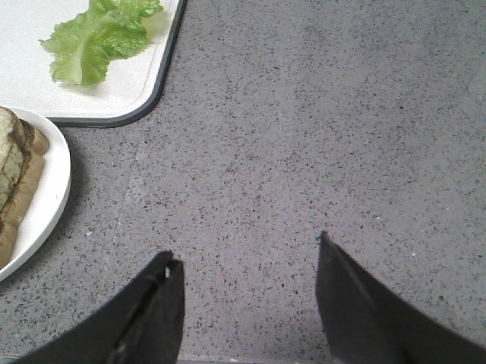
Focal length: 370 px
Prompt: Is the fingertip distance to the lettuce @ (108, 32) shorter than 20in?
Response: yes

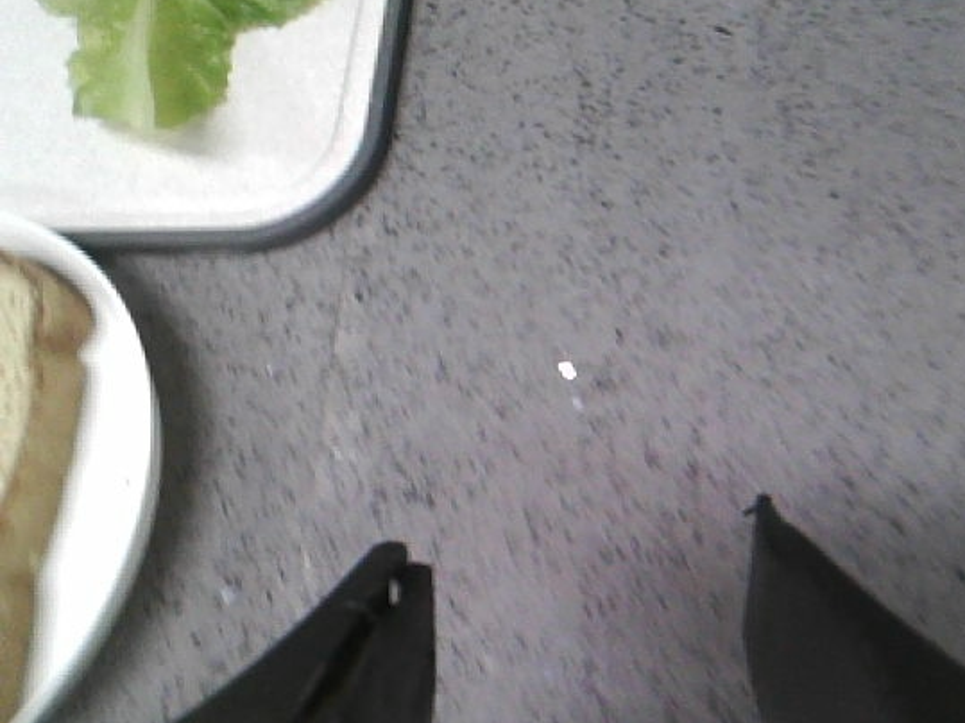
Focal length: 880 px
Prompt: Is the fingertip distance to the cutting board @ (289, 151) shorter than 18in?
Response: yes

